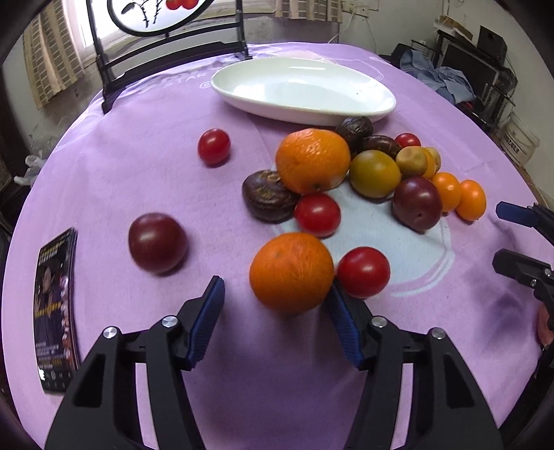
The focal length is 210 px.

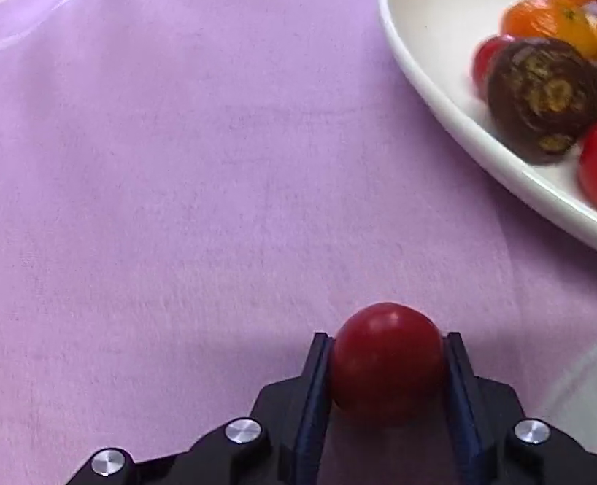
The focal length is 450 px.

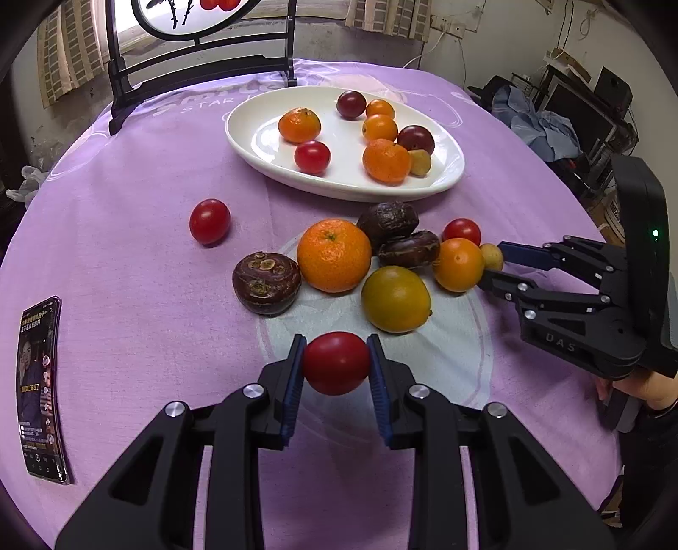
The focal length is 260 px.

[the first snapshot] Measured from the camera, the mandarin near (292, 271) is 9 cm away.
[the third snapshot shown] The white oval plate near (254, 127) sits 25 cm from the camera.
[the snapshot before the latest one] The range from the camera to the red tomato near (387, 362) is 10 cm.
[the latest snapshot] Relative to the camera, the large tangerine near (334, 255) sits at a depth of 14 cm.
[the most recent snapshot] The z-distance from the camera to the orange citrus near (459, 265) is 16 cm.
